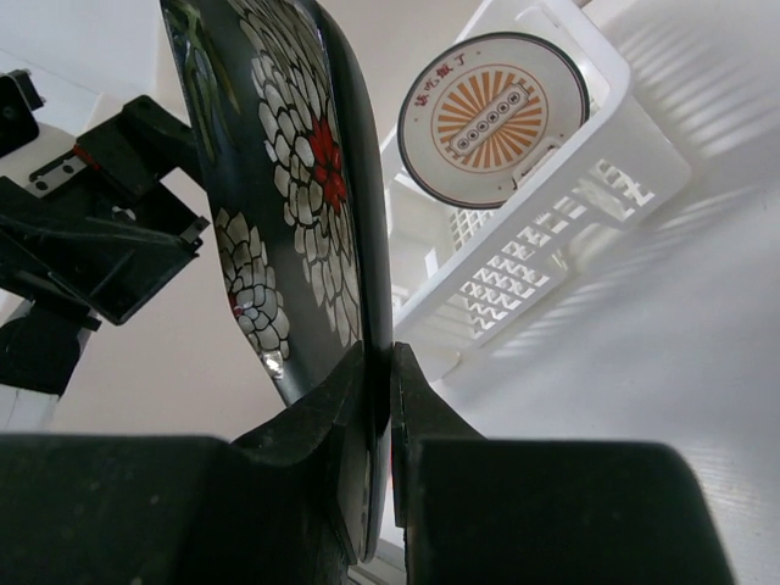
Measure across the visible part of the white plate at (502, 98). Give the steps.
Real size ~ 19.0 cm
Edges: (417, 182), (554, 47)
Size in the image = sqrt((554 - 417)**2 + (182 - 47)**2) = 192 px
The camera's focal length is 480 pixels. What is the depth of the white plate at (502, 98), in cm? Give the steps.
Distance from the camera = focal length * real size / size in the image = 480 * 19.0 / 192 = 47.5 cm
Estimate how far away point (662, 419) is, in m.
0.366
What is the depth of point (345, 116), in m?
0.126
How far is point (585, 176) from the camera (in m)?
0.370
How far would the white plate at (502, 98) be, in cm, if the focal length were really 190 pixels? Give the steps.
Distance from the camera = focal length * real size / size in the image = 190 * 19.0 / 192 = 18.8 cm
